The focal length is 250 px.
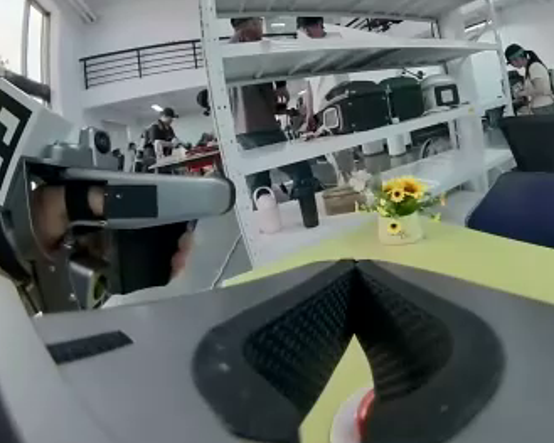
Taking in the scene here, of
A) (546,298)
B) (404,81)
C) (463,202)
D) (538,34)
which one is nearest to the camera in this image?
(546,298)

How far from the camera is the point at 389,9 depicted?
129.3cm

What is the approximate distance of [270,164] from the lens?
3.038ft

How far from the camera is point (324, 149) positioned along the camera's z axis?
0.986 meters

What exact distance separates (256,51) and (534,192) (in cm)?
109.8

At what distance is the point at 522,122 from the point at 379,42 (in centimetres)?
76.8

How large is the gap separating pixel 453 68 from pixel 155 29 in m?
7.070

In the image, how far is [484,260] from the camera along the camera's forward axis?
452 millimetres

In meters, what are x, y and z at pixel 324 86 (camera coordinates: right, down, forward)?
(0.363, -1.137, 1.941)

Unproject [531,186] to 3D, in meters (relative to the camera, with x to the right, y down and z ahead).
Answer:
(0.792, -0.051, 0.556)

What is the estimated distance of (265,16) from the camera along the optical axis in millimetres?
1275

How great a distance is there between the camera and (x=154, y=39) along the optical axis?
5.470 meters

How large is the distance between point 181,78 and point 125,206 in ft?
23.986

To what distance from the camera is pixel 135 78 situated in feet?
19.175

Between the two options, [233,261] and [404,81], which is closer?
[404,81]

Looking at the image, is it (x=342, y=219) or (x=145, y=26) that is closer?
(x=342, y=219)

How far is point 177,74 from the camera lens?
5985 millimetres
